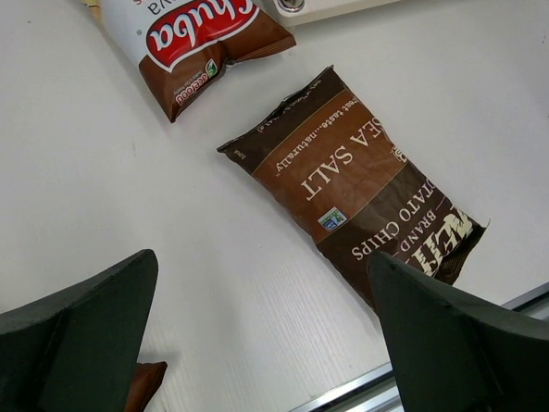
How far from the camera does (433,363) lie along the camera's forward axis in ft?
0.306

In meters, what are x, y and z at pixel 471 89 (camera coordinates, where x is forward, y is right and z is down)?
(0.487, 0.265, -0.157)

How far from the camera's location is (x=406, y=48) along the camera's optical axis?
1.609 ft

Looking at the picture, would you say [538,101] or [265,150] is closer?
[265,150]

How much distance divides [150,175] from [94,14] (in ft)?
0.655

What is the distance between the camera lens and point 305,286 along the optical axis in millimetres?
386

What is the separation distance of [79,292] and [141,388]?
0.251 m

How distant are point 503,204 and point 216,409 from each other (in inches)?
16.02

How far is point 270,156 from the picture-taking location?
358 millimetres

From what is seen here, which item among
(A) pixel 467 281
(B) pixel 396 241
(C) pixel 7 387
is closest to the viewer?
(C) pixel 7 387

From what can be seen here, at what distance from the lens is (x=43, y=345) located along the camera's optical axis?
7.1cm

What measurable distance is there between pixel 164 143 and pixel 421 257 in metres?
0.302

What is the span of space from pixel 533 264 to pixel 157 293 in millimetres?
435

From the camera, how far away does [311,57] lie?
0.466m

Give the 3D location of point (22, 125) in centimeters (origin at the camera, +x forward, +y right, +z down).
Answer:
(39.4, -27.9, -8.9)

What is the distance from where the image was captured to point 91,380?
0.091 metres

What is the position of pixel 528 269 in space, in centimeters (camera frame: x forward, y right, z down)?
(42.7, 30.1, 7.6)

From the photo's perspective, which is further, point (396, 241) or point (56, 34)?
point (56, 34)

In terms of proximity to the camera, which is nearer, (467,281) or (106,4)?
(106,4)

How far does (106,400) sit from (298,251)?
0.305m

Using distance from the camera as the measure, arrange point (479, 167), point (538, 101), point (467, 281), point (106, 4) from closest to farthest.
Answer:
1. point (106, 4)
2. point (467, 281)
3. point (479, 167)
4. point (538, 101)

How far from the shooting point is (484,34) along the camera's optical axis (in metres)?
0.515

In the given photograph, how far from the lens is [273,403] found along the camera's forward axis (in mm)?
351
